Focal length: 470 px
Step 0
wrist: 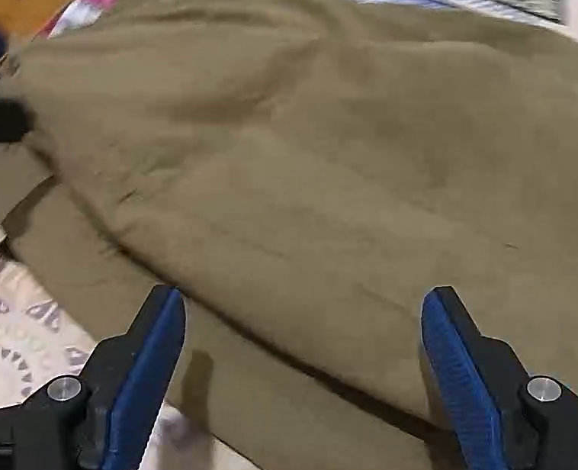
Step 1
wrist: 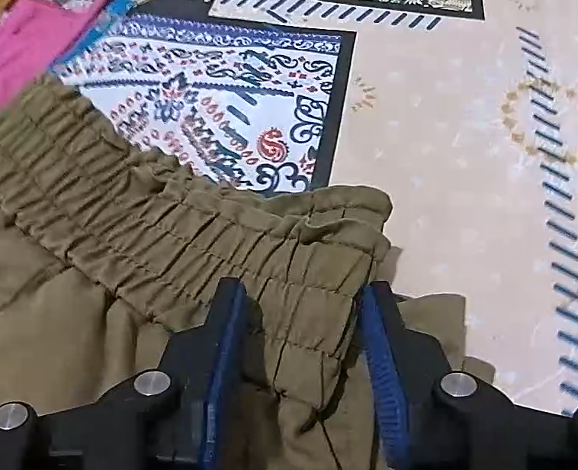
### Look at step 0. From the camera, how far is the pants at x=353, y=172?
177 mm

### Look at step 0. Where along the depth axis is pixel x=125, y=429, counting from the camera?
75 mm

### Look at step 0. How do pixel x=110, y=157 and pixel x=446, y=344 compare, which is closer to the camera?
Pixel x=446, y=344

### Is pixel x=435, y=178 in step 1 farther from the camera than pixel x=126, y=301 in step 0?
Yes

